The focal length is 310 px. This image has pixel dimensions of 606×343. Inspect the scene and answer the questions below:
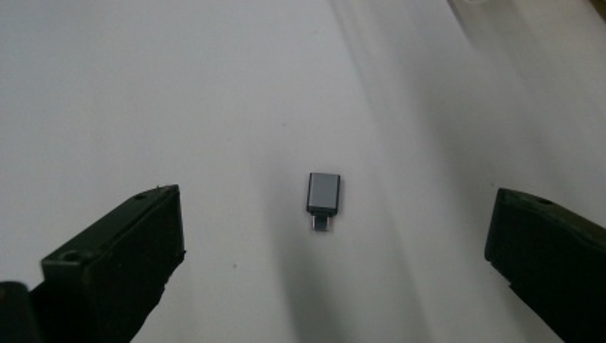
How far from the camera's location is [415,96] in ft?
0.53

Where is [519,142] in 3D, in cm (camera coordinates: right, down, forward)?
(10.6, -1.4, 15.0)

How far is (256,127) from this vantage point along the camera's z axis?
0.16m

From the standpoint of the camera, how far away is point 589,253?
58 mm

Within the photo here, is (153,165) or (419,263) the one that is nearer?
(419,263)

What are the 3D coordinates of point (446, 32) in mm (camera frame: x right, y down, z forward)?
(79, -76, 169)

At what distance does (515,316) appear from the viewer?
131 mm

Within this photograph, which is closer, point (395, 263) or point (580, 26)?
point (395, 263)

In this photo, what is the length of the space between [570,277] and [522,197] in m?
0.02

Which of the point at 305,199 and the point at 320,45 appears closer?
the point at 305,199

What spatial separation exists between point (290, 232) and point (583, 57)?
17.5cm

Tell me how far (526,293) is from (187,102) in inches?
6.49

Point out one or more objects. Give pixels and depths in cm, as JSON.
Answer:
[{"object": "small grey USB adapter", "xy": [323, 196], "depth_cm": 14.4}]

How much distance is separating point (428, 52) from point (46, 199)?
217 millimetres

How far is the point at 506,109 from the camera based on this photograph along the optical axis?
155mm

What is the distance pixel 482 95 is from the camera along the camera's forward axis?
0.16 meters

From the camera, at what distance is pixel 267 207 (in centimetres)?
15.1

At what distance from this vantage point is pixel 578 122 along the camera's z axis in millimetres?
151
